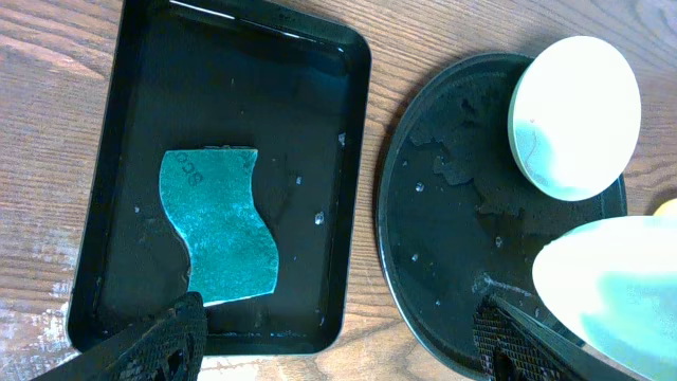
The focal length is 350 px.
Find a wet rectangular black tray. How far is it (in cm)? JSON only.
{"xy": [240, 73], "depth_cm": 29.1}
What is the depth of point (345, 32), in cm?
31.0
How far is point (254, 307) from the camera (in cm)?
28.7
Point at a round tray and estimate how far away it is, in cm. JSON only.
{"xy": [469, 221], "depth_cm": 36.8}
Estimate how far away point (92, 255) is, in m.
0.237
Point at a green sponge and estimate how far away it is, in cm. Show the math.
Pixel: (205, 175)
Edge pixels: (203, 149), (234, 300)
Apparent size = √((234 - 203)² + (300 - 149)²) = 154 px
Real size ≈ 12.5 cm
Depth = focal length · real size / apparent size = 350 · 12.5 / 154 = 28.4 cm
